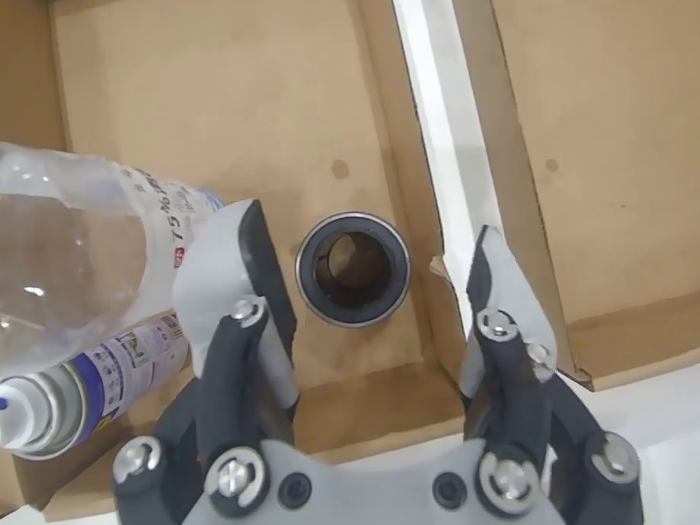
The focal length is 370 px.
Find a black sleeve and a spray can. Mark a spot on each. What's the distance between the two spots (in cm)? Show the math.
Black sleeve: pixel (351, 270), depth ≈ 23.0 cm
Spray can: pixel (31, 415), depth ≈ 11.9 cm
Offset across the image ≈ 11.2 cm
Depth offset = 23.0 − 11.9 = 11.1 cm
Straight-line distance = √(offset across the image² + depth offset²) = √(11.2² + 11.1²) = 15.8 cm
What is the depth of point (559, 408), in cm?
8.1
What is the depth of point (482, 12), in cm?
19.0
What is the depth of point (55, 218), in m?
0.088
